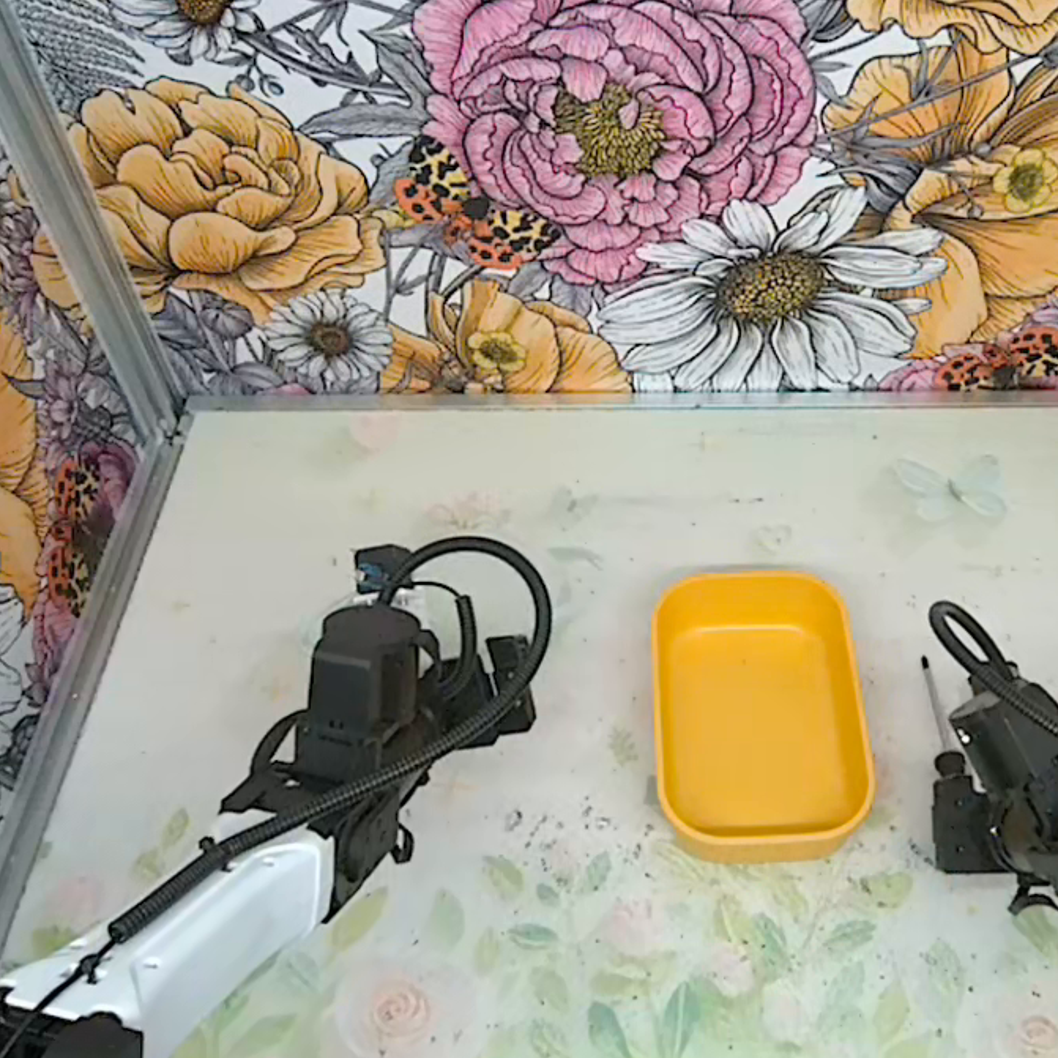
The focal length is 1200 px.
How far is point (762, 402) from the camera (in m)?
1.278
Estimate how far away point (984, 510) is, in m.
1.151
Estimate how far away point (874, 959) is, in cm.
87.6
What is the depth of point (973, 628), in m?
0.817
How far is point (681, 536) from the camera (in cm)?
113.0
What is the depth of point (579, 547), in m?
1.122
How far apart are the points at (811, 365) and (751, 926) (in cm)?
59.3
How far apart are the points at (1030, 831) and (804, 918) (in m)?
0.223
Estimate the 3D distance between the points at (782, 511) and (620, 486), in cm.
16.1
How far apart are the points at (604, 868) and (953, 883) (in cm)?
26.4
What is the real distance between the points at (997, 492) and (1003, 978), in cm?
47.4
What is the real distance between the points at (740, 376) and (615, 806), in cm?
50.2
